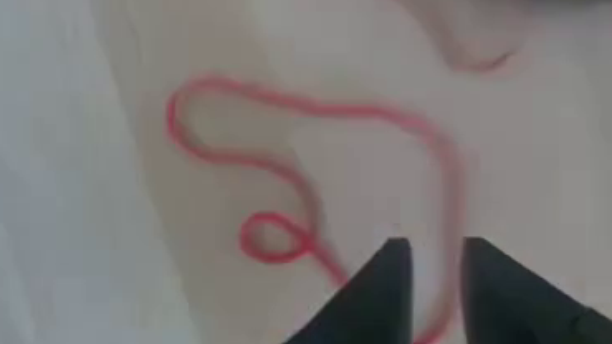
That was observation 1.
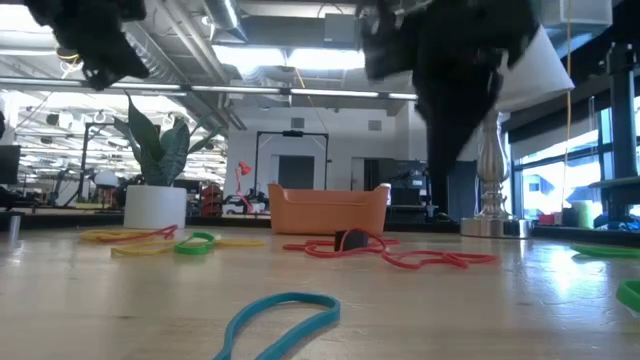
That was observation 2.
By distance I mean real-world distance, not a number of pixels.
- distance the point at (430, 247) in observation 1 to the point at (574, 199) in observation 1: 5cm
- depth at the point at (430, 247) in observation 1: 17cm
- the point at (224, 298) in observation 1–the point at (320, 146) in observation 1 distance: 6cm
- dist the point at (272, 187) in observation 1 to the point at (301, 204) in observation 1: 1cm
